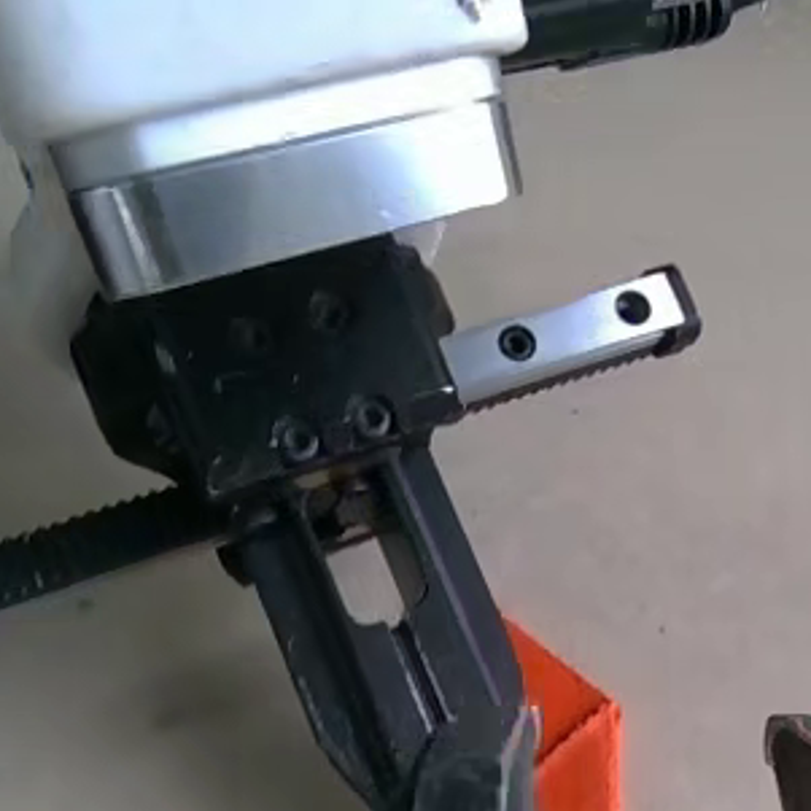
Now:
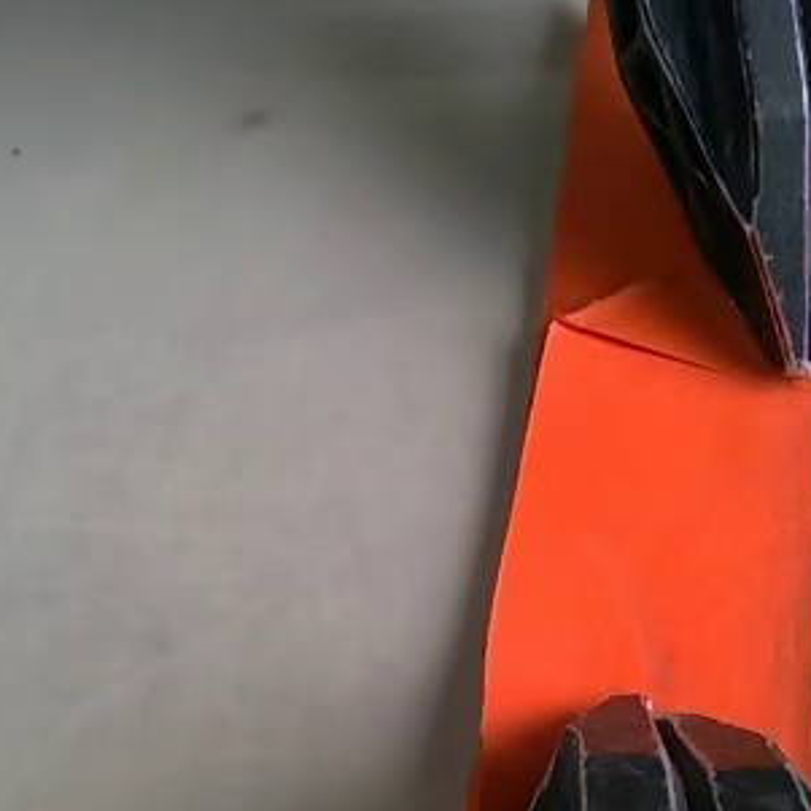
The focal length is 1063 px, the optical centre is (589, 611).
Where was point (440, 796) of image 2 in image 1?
out of view
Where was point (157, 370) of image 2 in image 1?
out of view
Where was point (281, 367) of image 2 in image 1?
out of view
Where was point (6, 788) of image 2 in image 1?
out of view
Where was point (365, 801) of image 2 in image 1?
out of view
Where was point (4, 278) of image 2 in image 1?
out of view
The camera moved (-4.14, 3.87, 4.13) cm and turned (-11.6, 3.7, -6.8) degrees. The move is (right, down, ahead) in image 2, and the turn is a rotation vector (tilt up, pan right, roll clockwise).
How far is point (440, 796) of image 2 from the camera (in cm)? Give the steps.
Match in image 1: out of view, so can't triangulate
Depth ≈ 10.5 cm
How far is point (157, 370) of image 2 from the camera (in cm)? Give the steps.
Match in image 1: out of view, so can't triangulate
Depth ≈ 12.3 cm
